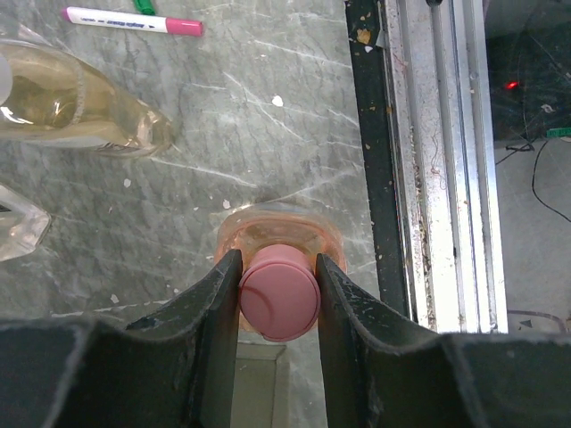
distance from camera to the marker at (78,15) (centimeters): 30
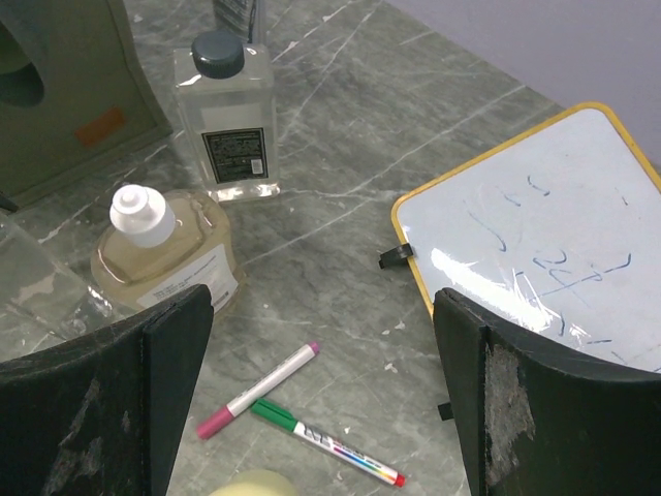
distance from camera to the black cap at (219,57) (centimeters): 28
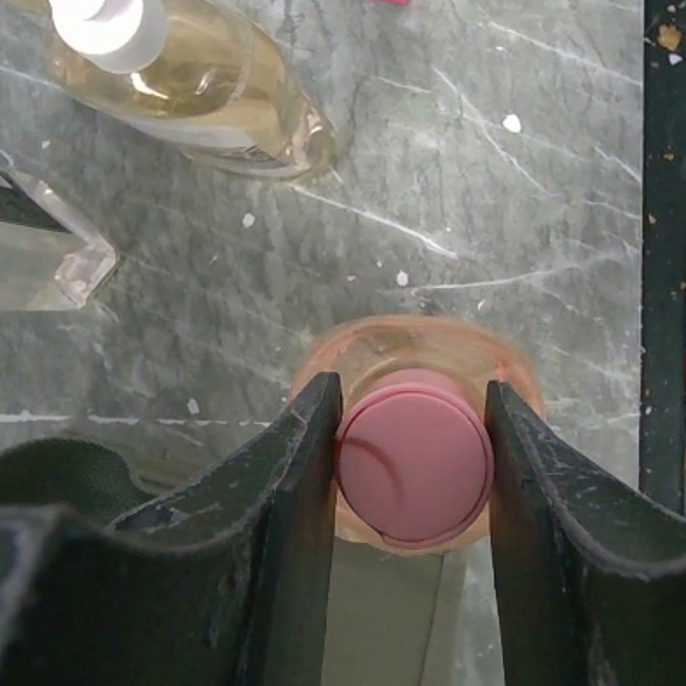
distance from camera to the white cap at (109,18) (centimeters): 21
